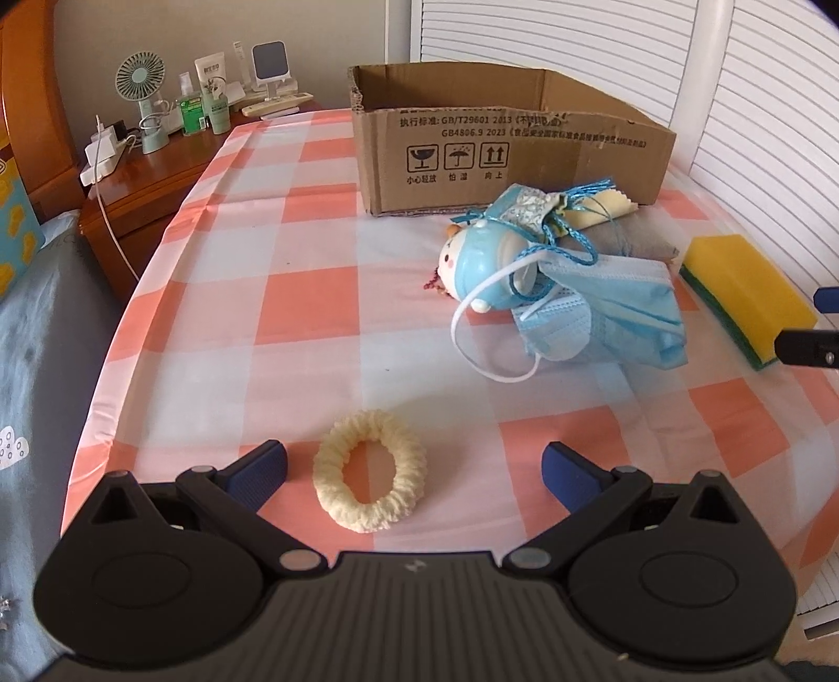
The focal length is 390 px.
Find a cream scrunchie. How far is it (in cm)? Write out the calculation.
Pixel: (374, 425)
Edges: (319, 501), (418, 441)
Apparent size = sqrt((418 - 319)^2 + (501 - 441)^2) = 116 px
Physical size ≈ 4.2 cm
Distance = focal length * physical size / apparent size = 390 * 4.2 / 116 = 14.1 cm
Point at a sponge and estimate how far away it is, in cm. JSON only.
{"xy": [747, 292], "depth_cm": 17.8}
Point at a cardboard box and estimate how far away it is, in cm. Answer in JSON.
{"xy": [447, 136], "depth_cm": 21.6}
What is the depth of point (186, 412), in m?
0.160
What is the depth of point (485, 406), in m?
0.166
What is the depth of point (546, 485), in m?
0.135
